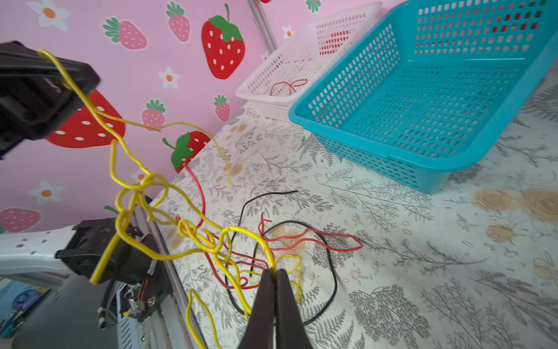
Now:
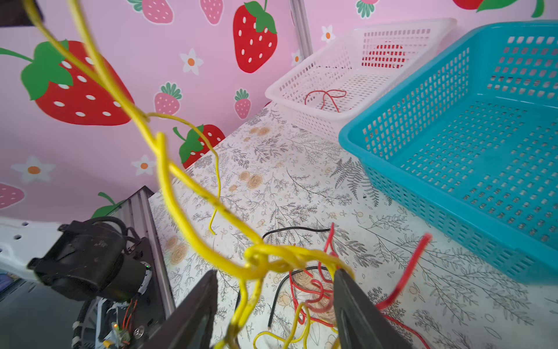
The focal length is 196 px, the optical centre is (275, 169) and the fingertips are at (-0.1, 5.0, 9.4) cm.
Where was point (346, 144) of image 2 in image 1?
[295, 119]
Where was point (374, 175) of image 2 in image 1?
[326, 141]
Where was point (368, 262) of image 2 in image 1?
[324, 207]
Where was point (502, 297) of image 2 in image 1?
[415, 206]
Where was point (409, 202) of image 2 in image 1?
[352, 155]
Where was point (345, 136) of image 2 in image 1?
[293, 112]
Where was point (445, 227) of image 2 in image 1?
[374, 167]
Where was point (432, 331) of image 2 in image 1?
[367, 242]
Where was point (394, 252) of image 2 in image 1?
[342, 195]
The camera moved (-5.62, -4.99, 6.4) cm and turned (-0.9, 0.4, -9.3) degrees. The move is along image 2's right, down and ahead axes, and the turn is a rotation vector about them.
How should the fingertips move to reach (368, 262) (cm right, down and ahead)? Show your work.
Match in image 1: (324, 207)
Lens distortion: small
Corrected for the turn = (324, 207) rotated by (0.9, -0.4, 9.3) degrees = (316, 211)
Parallax in x = 316 - 368 = -52 px
Pixels from centre = 316 - 275 = 41 px
Depth = (focal length · move right - pixels from centre · move ahead) / parallax = (196 · (-5.62) - 41 · 6.4) / (-52) = (-1101.52 - 262.4) / (-52) = -1363.92 / (-52) = 26.2 cm
Right of the camera ≈ 12.4 cm
Down from the camera ≈ 11.6 cm
Offset = (right, down, depth) - fingertips = (12.4, 11.6, 26.2) - (-0.1, 5.0, 9.4) = (12.5, 6.6, 16.8) cm
Is that point where the fingertips would close? no
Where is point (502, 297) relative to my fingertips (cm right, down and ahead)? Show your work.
Match in image 1: (415, 206)
Lens distortion: small
Corrected for the turn = (415, 206) rotated by (0.9, -0.4, 9.3) degrees = (405, 224)
Parallax in x = 405 - 502 = -97 px
Pixels from centre = 405 - 275 = 130 px
Depth = (focal length · move right - pixels from centre · move ahead) / parallax = (196 · (-5.62) - 130 · 6.4) / (-97) = (-1101.52 - 832) / (-97) = -1933.52 / (-97) = 19.9 cm
Right of the camera ≈ 23.1 cm
Down from the camera ≈ 12.1 cm
Offset = (right, down, depth) - fingertips = (23.1, 12.1, 19.9) - (-0.1, 5.0, 9.4) = (23.2, 7.1, 10.5) cm
Is that point where the fingertips would close? no
